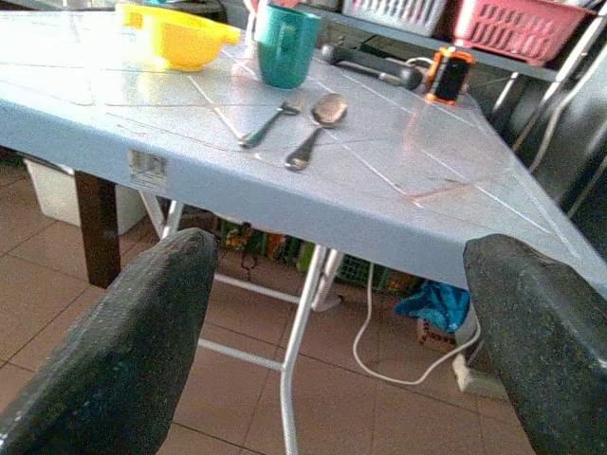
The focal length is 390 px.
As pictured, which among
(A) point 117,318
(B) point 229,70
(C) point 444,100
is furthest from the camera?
(C) point 444,100

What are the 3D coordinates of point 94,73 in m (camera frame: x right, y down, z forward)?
(-0.226, -0.157, 0.421)

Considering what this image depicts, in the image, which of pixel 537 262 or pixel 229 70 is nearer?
pixel 537 262

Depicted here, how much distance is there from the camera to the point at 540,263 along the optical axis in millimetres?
77

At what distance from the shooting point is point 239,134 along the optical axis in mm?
362

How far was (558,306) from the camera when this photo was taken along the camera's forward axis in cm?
6.6

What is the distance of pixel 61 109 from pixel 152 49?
18.8 cm

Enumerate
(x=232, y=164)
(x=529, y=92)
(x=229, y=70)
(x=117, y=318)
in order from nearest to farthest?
(x=117, y=318) → (x=232, y=164) → (x=229, y=70) → (x=529, y=92)

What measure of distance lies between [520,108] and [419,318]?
68.5 cm

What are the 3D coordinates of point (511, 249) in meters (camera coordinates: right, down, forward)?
(0.047, 0.007, 0.085)

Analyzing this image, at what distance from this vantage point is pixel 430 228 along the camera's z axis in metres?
0.290

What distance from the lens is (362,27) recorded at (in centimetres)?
90.5

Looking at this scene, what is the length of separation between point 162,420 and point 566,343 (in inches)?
2.87

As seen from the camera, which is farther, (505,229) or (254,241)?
(254,241)

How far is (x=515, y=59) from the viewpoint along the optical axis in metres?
0.884

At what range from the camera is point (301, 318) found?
0.838 metres

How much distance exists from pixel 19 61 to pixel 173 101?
0.552ft

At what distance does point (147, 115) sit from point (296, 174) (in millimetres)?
153

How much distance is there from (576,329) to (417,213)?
0.251m

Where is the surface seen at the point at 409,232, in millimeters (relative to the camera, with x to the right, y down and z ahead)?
(82, 12, 289)

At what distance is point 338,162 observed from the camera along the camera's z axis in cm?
35.7

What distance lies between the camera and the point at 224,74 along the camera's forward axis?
0.539 metres

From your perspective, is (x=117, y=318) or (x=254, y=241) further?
(x=254, y=241)
